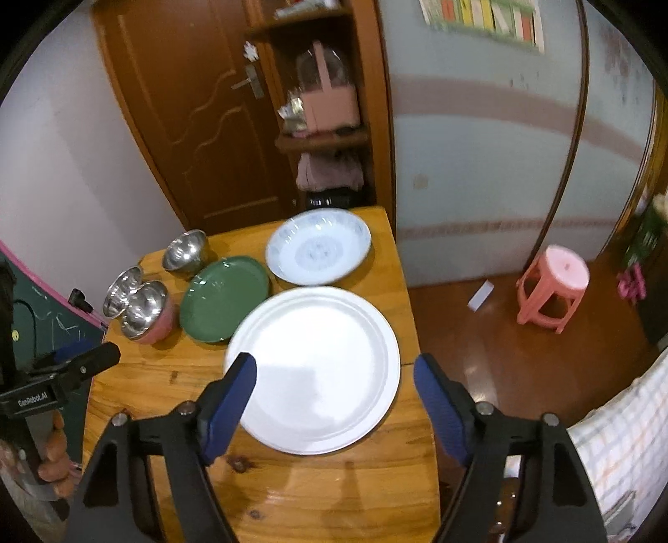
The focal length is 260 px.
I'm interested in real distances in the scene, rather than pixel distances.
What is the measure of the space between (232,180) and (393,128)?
108.7 cm

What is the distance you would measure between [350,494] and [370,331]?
20.8cm

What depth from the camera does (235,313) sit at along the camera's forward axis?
388 millimetres

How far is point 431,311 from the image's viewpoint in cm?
108.6

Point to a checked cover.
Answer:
[626, 439]

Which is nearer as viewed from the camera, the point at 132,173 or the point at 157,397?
the point at 157,397

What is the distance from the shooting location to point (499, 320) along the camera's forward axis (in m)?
0.987

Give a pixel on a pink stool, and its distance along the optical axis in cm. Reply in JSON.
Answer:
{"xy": [551, 284], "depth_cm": 74.5}

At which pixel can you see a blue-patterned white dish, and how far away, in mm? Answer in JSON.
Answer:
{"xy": [320, 251], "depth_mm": 438}

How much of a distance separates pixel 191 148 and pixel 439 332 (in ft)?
5.234

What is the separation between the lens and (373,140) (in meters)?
0.600

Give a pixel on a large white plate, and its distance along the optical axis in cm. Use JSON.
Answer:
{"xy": [313, 368], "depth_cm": 31.9}

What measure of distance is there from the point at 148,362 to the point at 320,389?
32.8 centimetres

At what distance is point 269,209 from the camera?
151.5 centimetres

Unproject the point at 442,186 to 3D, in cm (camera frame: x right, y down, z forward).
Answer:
(35.3, -33.1, 73.6)

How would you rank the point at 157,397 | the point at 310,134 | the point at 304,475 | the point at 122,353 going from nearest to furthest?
the point at 304,475
the point at 157,397
the point at 122,353
the point at 310,134

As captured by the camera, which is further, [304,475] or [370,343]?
[370,343]

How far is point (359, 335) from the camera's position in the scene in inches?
13.12

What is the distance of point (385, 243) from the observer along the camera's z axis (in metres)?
0.435

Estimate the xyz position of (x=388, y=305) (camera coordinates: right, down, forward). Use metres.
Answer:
(0.077, 0.025, 0.359)

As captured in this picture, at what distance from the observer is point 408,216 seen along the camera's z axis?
0.837 metres

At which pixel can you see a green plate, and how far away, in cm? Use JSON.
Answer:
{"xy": [223, 299], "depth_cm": 41.0}
